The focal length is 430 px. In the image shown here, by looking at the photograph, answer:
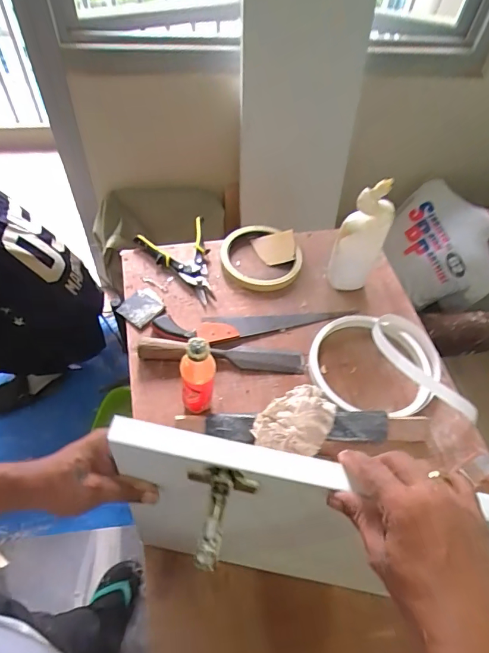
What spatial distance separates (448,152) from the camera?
1.43 m

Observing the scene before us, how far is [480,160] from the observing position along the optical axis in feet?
4.67

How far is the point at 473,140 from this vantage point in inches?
54.51

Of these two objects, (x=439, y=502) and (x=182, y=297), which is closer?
(x=439, y=502)

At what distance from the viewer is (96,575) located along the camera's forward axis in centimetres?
124.1

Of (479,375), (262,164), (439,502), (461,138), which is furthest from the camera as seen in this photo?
(479,375)

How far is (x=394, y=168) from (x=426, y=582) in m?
1.45

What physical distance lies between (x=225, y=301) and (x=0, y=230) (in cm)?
68.7

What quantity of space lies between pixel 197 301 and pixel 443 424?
0.53 meters

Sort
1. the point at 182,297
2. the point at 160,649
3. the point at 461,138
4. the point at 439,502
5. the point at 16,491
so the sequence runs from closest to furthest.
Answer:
the point at 439,502
the point at 16,491
the point at 160,649
the point at 182,297
the point at 461,138

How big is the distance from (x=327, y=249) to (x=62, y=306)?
84.9 centimetres

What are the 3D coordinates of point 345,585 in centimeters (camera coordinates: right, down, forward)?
(14.3, 36.8, 61.1)

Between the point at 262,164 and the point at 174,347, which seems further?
the point at 262,164

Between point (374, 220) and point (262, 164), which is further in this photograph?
point (262, 164)

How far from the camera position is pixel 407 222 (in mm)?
1420

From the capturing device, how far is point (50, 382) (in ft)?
4.87

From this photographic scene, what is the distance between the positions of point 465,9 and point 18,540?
6.457ft

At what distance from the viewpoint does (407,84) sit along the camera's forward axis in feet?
4.09

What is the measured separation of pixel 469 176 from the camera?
57.80 inches

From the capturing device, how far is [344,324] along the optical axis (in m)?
0.88

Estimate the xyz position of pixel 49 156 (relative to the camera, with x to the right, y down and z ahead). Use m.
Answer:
(-1.089, -0.943, 2.396)

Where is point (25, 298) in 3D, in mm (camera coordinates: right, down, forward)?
(-648, -84, 1275)

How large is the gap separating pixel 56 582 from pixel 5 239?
970 mm
